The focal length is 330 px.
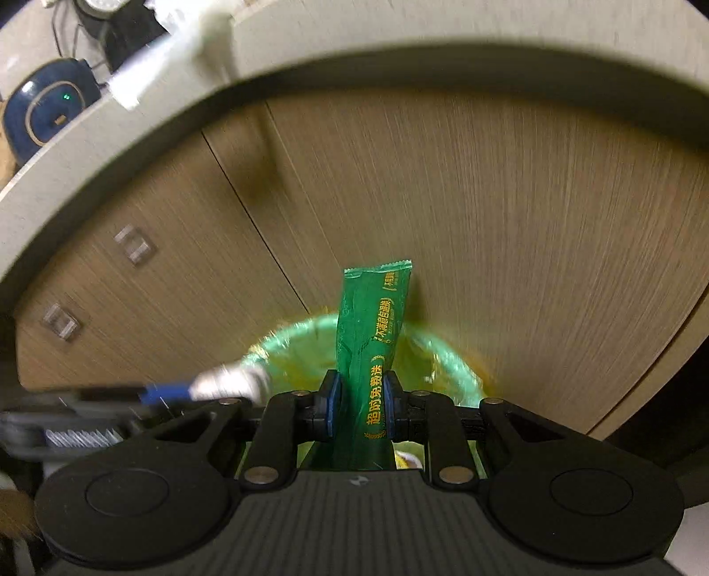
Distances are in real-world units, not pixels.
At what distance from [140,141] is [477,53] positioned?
0.863 ft

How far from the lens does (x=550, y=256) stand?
0.176m

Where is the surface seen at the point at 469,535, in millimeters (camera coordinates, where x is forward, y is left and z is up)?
(40, -17, -37)

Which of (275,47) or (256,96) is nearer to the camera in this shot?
(275,47)

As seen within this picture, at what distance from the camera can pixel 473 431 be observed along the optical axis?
8.2 cm

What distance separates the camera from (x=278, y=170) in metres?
0.310

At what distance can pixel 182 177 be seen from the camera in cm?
26.5

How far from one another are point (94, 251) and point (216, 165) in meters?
0.145

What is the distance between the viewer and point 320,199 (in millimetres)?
307

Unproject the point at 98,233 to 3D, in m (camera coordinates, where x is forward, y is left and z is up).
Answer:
(0.224, 0.235, 0.059)

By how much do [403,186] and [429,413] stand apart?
177 millimetres

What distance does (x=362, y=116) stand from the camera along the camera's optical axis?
0.195 m

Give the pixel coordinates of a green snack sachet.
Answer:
(370, 337)

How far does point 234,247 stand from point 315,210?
0.098 m

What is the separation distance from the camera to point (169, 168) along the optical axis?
0.823 feet

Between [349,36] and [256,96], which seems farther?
[256,96]

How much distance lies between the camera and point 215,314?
36.1cm

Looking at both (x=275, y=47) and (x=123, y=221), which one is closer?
(x=275, y=47)
